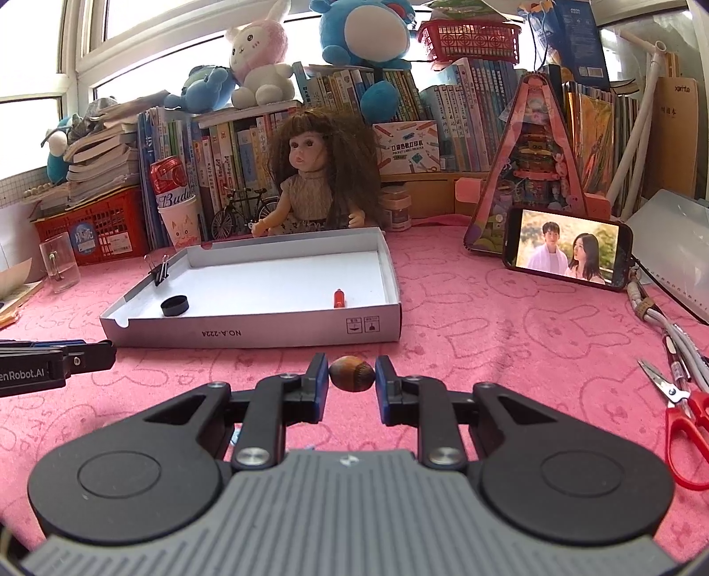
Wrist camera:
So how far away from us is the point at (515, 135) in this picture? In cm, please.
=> 34.1 centimeters
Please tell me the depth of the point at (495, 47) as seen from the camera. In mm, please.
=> 492 millimeters
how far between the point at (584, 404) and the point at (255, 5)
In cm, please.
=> 94.3 centimeters
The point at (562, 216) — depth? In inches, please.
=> 13.1 inches
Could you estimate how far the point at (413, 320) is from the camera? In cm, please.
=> 30.0 centimeters
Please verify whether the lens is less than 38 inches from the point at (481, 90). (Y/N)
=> Y
